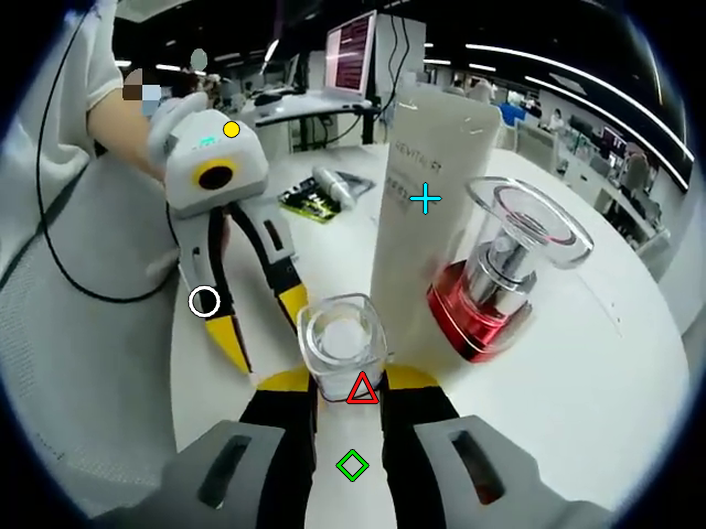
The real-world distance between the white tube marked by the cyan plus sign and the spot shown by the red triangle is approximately 3.1 in.
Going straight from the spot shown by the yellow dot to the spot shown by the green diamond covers 9.4 in.
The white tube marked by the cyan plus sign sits 3.2 in from the camera.
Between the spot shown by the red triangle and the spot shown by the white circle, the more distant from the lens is the spot shown by the white circle.
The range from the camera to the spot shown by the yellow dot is 4.3 in.
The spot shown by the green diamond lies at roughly 4.9 in from the camera.
